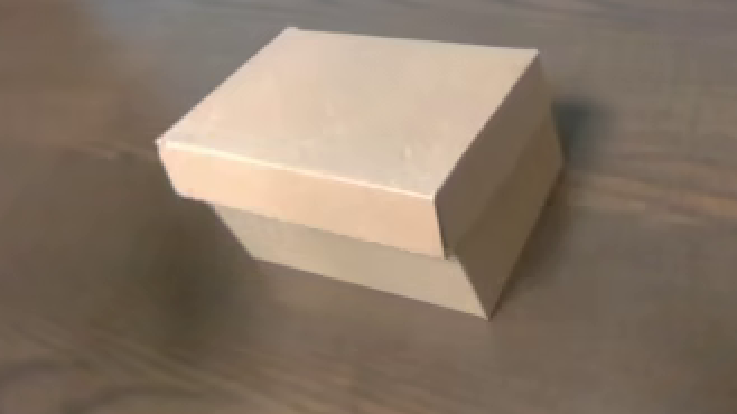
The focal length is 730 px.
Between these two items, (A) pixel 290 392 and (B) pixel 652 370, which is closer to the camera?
(B) pixel 652 370

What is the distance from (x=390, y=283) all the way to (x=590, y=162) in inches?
6.33

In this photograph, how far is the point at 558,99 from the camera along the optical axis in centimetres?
53.8

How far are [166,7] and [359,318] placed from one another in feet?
1.712

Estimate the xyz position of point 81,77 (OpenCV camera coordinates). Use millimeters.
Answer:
(-287, -132, 812)

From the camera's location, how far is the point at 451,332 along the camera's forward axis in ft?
1.439

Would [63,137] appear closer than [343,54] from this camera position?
No

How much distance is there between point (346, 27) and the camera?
70.5 centimetres

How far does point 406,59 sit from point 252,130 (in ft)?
0.340

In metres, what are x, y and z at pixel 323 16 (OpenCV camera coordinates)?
(-0.040, -0.183, 0.731)

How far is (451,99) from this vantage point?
41.1 centimetres

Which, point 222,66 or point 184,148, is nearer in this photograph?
point 184,148

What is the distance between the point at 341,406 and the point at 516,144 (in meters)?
0.185

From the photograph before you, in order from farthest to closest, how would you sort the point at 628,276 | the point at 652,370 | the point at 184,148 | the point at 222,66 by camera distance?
the point at 222,66 > the point at 184,148 > the point at 628,276 > the point at 652,370

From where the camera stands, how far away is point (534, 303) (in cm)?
43.0

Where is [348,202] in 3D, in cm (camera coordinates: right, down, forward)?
(-0.9, -0.2, 39.0)

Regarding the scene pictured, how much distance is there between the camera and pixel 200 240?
57.7cm

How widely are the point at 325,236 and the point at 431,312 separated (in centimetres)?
8.0

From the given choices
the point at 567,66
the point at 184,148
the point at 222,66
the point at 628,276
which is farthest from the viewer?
the point at 222,66

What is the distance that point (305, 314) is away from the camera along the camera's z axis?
1.611ft

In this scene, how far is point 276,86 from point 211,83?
26.1cm

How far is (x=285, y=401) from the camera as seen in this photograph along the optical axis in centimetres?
45.1

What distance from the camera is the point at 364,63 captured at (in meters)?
0.469
